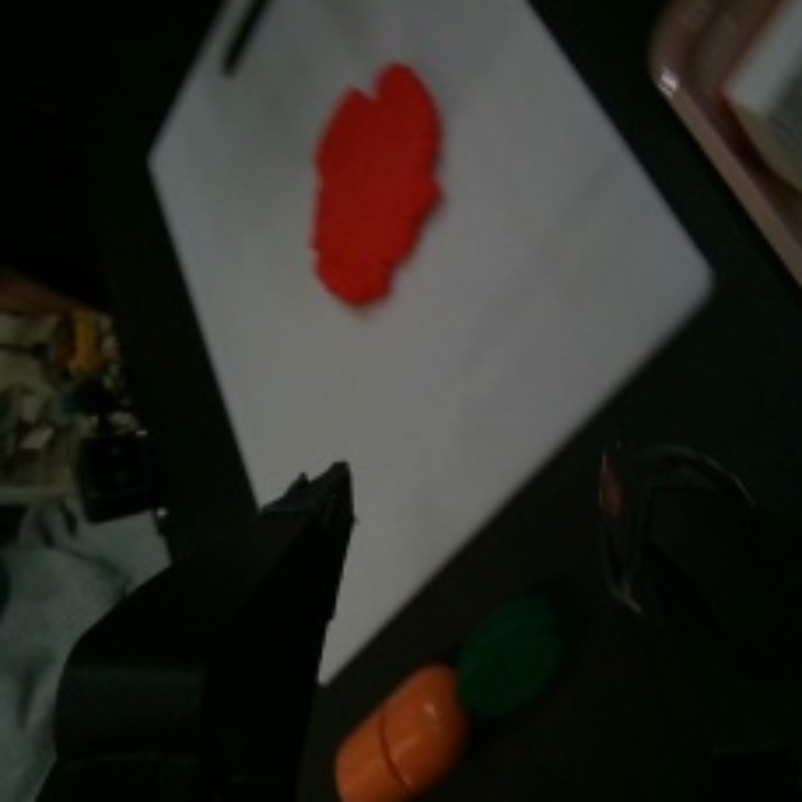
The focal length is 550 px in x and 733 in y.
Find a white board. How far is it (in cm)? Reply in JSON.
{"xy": [492, 285], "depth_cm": 28.6}
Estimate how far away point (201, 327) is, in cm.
42.6
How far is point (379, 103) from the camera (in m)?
0.334
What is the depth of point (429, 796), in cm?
28.4
